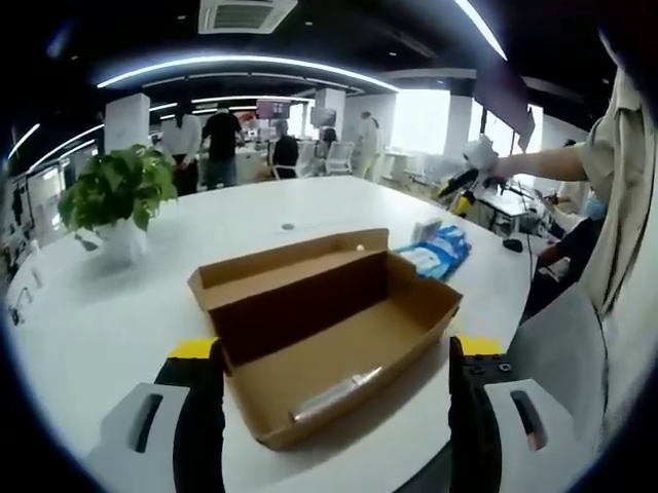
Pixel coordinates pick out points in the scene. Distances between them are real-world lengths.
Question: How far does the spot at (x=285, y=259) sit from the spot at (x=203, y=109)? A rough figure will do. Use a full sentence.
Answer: The actual distance between the spot at (x=203, y=109) and the spot at (x=285, y=259) is close to 677 cm.

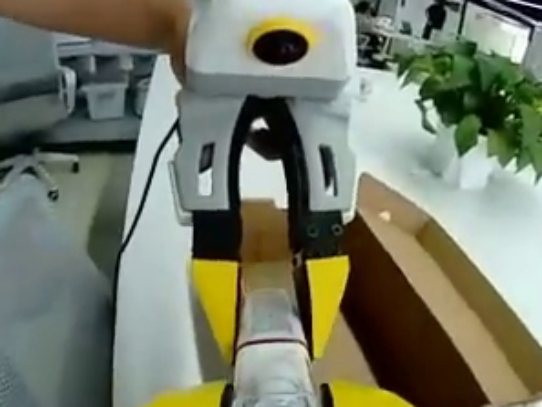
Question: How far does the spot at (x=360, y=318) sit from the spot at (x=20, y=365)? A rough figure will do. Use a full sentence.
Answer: The actual distance between the spot at (x=20, y=365) and the spot at (x=360, y=318) is close to 33 cm.

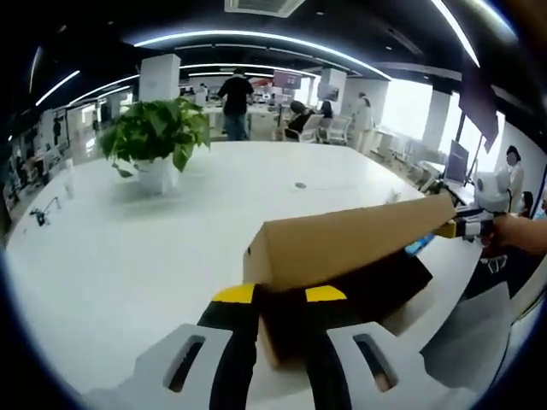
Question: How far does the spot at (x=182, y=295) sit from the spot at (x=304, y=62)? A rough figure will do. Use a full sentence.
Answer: The actual distance between the spot at (x=304, y=62) and the spot at (x=182, y=295) is close to 706 cm.

